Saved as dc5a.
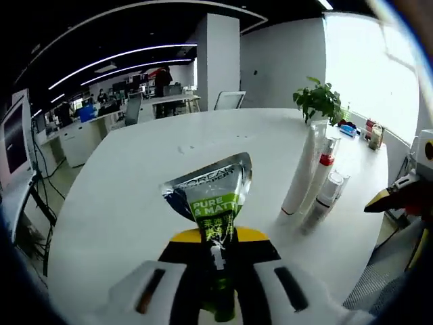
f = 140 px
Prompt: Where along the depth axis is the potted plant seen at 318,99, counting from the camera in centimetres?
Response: 65.3

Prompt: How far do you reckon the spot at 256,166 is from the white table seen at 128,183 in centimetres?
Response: 35.8

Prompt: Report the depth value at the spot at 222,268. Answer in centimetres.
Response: 7.2

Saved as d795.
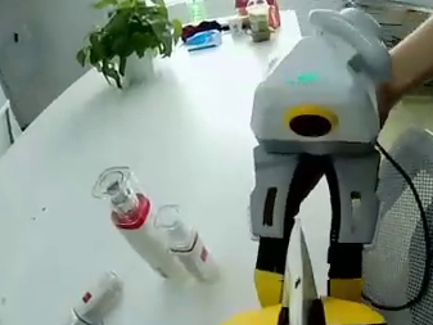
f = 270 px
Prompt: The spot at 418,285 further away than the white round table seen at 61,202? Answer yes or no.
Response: no

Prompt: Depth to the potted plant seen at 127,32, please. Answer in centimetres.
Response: 78.7

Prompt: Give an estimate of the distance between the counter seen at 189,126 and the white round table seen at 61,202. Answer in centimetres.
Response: 34.0

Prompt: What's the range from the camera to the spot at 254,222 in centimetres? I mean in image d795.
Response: 17.6

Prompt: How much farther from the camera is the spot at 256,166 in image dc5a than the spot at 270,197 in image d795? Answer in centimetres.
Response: 21.8

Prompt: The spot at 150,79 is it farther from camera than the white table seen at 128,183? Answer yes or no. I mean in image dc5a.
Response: yes

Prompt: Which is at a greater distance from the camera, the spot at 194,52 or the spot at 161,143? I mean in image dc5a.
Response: spot at 194,52

